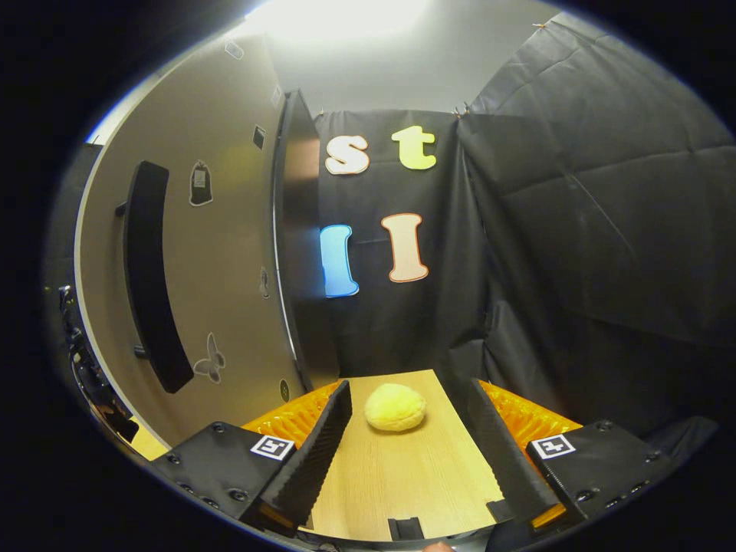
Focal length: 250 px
Question: Pick the nearer of the spot at <482, 195> and the spot at <264, 363>.
Answer: The spot at <264, 363> is in front.

Question: How far from the camera would you say the spot at <388, 301> is?
Answer: The depth is 38.6 inches.

Question: In three-dimensional space, how far apart are the spot at <264, 363> and the spot at <482, 195>?
Answer: 36.6 inches

Question: Please report how much more distance separates the camera from the spot at <471, 255> than from the spot at <603, 284>.
Answer: Something like 23.2 inches.

